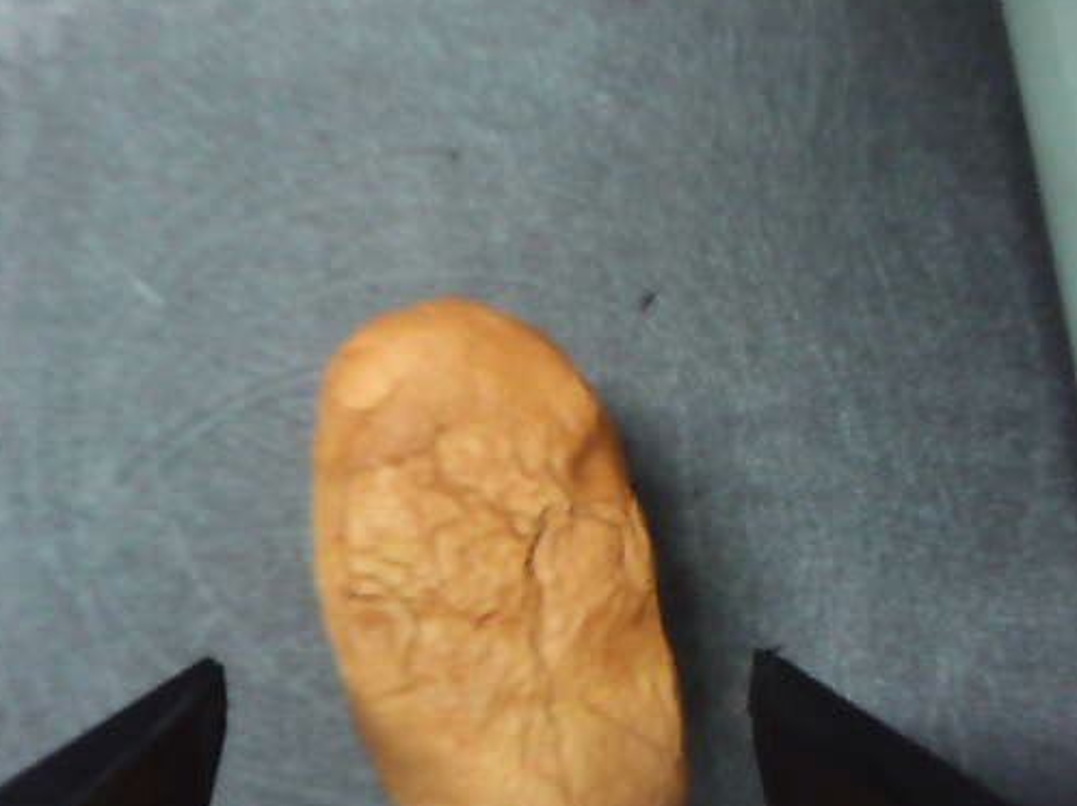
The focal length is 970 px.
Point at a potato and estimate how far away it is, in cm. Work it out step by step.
Position in the image: (496, 608)
Endpoints: (332, 640), (653, 570)
Size in the image = √((653 − 332)² + (640 − 570)²) = 329 px
Real size ≈ 4.8 cm
Distance from the camera = focal length × real size / size in the image = 970 × 4.8 / 329 = 14.2 cm
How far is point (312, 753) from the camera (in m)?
0.178
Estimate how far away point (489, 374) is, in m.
0.147
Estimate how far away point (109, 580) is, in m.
0.185
